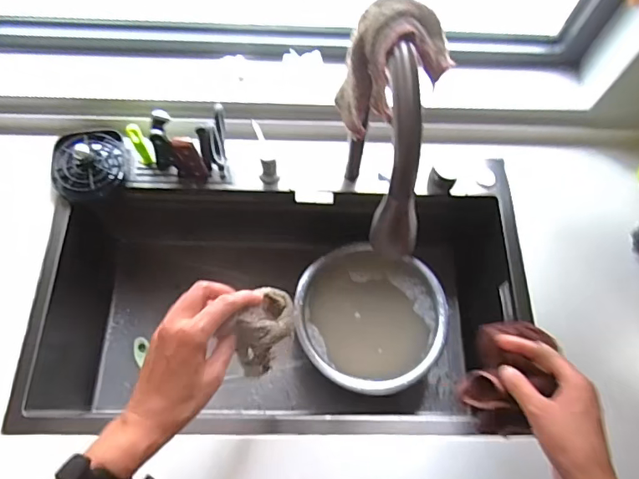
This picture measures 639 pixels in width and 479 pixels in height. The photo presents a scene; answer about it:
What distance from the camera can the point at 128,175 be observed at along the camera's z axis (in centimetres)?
81.1

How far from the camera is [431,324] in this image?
886mm

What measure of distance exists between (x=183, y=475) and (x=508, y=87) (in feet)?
2.830

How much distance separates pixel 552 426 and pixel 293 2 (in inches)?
35.47

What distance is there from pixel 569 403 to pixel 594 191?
1.597 ft

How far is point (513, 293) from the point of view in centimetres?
76.9

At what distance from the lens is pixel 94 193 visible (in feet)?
2.586

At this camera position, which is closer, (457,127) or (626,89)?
(626,89)

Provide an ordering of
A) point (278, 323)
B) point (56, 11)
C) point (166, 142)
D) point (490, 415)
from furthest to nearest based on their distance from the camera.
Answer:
point (56, 11), point (166, 142), point (490, 415), point (278, 323)

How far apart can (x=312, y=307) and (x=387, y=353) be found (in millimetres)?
157

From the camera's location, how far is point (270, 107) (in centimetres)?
79.6

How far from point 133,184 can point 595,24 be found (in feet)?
2.545

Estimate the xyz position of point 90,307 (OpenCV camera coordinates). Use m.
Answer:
(-0.444, 0.131, 0.943)

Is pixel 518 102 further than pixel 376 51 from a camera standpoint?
Yes

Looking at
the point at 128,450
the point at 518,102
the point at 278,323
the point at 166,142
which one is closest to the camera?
the point at 128,450

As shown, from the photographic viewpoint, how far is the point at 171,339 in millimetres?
428

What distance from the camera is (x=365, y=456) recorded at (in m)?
0.665

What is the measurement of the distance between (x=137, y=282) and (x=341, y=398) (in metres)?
0.456

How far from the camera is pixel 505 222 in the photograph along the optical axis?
808mm

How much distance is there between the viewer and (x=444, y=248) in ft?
3.160

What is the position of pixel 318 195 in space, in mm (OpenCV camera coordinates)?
(-2, -74, 803)

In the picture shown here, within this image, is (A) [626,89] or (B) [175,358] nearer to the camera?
(B) [175,358]

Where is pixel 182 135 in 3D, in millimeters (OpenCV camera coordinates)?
(-208, -158, 735)
